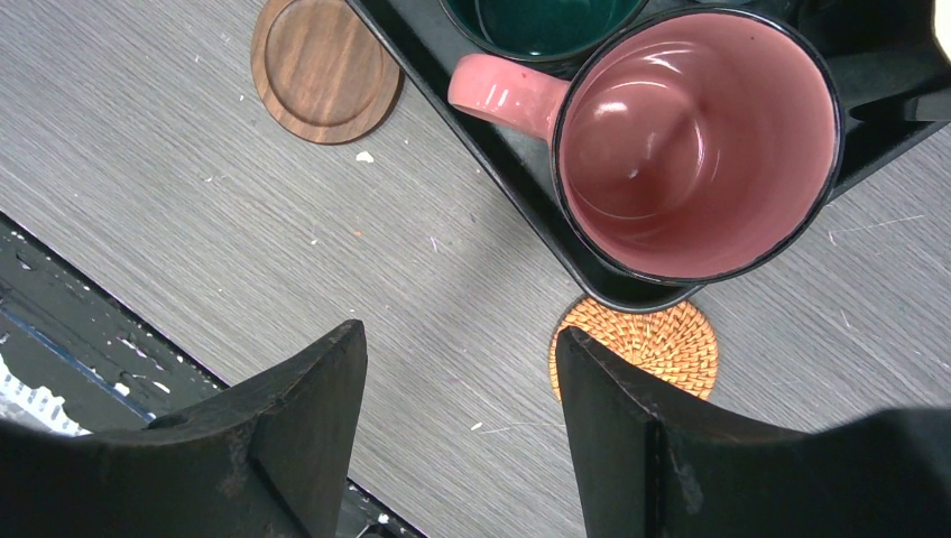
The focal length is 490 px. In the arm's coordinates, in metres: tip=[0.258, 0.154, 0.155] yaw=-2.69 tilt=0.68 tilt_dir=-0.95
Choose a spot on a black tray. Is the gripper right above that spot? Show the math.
Black tray: at (414, 30)
Going straight down, the gripper lands at: (495, 256)
Offset right in the picture ~ -0.046 m
Offset up in the picture ~ 0.126 m
Picture right, in the arm's axes = (cos(yaw), sin(yaw)) = (cos(-2.69), sin(-2.69)) = (-0.900, -0.436)
Picture up, in the arm's axes = (-sin(yaw), cos(yaw)) = (0.436, -0.900)
Move = offset right * picture right + offset up * picture up = -0.046 * (-0.900, -0.436) + 0.126 * (0.436, -0.900) = (0.096, -0.093) m
Goal = tip + move = (0.258, 0.154) + (0.096, -0.093) = (0.354, 0.061) m
Distance to move = sqrt(0.096**2 + (-0.093)**2) = 0.134 m
Lined up (within 0.02 m)? 0.134 >= 0.02, so no
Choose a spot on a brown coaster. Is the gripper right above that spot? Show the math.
Brown coaster: at (325, 72)
Going straight down, the gripper lands at: (495, 256)
Offset right in the picture ~ -0.098 m
Offset up in the picture ~ 0.105 m
Picture right, in the arm's axes = (cos(yaw), sin(yaw)) = (cos(-2.69), sin(-2.69)) = (-0.900, -0.436)
Picture up, in the arm's axes = (-sin(yaw), cos(yaw)) = (0.436, -0.900)
Move = offset right * picture right + offset up * picture up = -0.098 * (-0.900, -0.436) + 0.105 * (0.436, -0.900) = (0.134, -0.052) m
Goal = tip + move = (0.258, 0.154) + (0.134, -0.052) = (0.392, 0.102) m
Distance to move = sqrt(0.134**2 + (-0.052)**2) = 0.144 m
Lined up (within 0.02 m)? 0.144 >= 0.02, so no
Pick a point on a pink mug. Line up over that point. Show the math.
Pink mug: at (688, 128)
Going straight down, the gripper lands at: (495, 256)
Offset right in the picture ~ 0.101 m
Offset up in the picture ~ 0.072 m
Picture right, in the arm's axes = (cos(yaw), sin(yaw)) = (cos(-2.69), sin(-2.69)) = (-0.900, -0.436)
Picture up, in the arm's axes = (-sin(yaw), cos(yaw)) = (0.436, -0.900)
Move = offset right * picture right + offset up * picture up = 0.101 * (-0.900, -0.436) + 0.072 * (0.436, -0.900) = (-0.060, -0.109) m
Goal = tip + move = (0.258, 0.154) + (-0.060, -0.109) = (0.198, 0.045) m
Distance to move = sqrt((-0.060)**2 + (-0.109)**2) = 0.124 m
Lined up to begin with (within 0.02 m)? 0.124 >= 0.02, so no
